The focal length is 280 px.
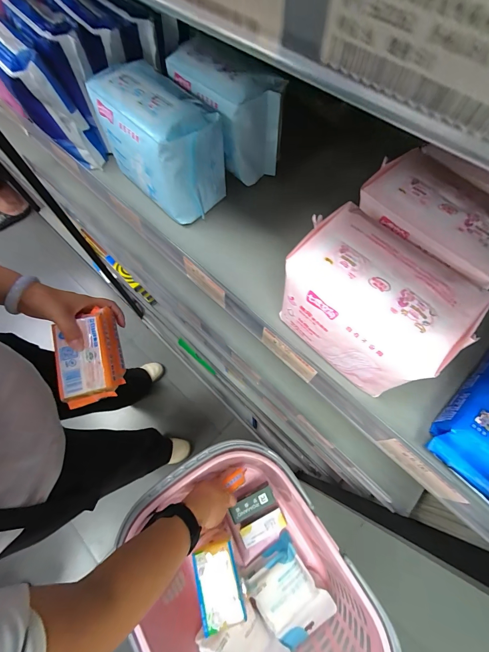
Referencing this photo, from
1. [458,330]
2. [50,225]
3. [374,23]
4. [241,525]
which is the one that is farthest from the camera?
[50,225]

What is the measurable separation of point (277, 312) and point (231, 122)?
178 millimetres

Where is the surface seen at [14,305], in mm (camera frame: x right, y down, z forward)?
(-316, -28, 385)

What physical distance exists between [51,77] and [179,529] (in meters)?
0.521

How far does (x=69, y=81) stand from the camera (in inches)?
10.62

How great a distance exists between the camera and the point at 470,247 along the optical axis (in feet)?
0.579

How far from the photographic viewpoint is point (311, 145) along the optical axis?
345mm

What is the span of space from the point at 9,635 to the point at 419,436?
1.033 feet

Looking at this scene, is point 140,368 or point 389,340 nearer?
point 389,340

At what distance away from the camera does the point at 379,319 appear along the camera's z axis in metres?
0.156

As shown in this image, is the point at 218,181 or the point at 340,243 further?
the point at 218,181

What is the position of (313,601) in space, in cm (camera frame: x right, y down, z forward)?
(13.2, 52.7, 53.6)

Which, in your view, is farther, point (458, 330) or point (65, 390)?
point (65, 390)

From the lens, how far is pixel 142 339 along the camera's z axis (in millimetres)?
1297

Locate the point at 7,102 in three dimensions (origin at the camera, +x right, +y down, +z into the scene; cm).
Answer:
(-28.5, -26.9, 33.7)

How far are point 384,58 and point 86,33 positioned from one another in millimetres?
337

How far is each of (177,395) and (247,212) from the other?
1.041m

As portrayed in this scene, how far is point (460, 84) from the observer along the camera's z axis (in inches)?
2.25

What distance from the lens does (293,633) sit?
535 millimetres

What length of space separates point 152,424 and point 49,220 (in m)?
1.185

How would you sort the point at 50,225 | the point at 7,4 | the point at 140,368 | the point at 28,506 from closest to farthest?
the point at 7,4
the point at 28,506
the point at 140,368
the point at 50,225

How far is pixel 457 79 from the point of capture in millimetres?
57

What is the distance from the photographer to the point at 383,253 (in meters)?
0.168
